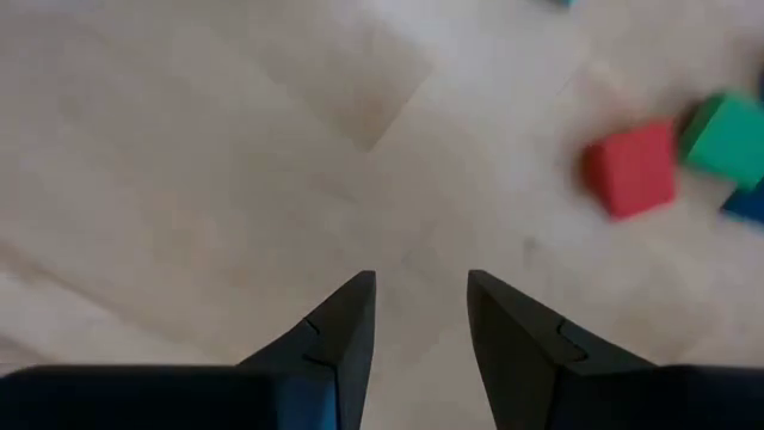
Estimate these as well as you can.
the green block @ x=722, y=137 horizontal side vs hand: Right
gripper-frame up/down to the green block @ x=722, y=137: Up 1.2 inches
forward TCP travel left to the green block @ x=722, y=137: 2.6 inches
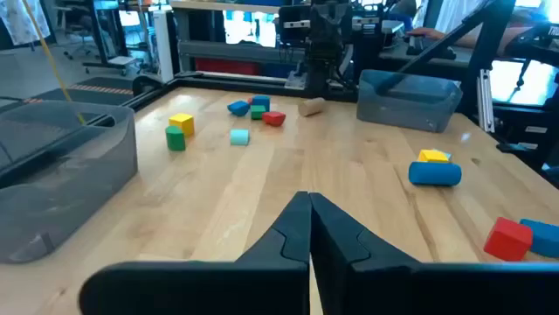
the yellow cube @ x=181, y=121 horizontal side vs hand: Left
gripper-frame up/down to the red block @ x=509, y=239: Down 4.2 inches
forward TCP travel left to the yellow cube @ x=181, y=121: 13.6 inches
